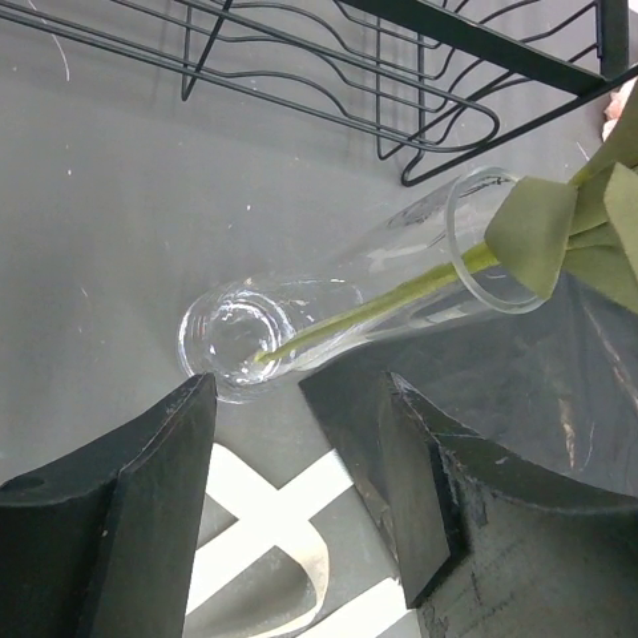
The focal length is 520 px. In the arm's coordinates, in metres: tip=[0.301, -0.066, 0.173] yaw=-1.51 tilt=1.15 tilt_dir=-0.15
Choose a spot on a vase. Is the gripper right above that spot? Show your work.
Vase: at (235, 331)
Spot straight below the gripper: (180, 414)
Offset right in the picture: about 0.029 m
Offset up in the picture: about 0.048 m
Picture right, in the arm's axes = (cos(yaw), sin(yaw)) = (cos(-1.51), sin(-1.51)) = (0.061, -0.998)
Picture up, in the arm's axes = (-sin(yaw), cos(yaw)) = (0.998, 0.061)
Move = offset right * picture right + offset up * picture up = 0.029 * (0.061, -0.998) + 0.048 * (0.998, 0.061) = (0.050, -0.026) m
New position = tip + move = (0.301, -0.066) + (0.050, -0.026) = (0.351, -0.092) m
Distance to move = sqrt(0.050^2 + (-0.026)^2) = 0.056 m
Lined up (within 0.02 m)? 0.056 >= 0.02, so no
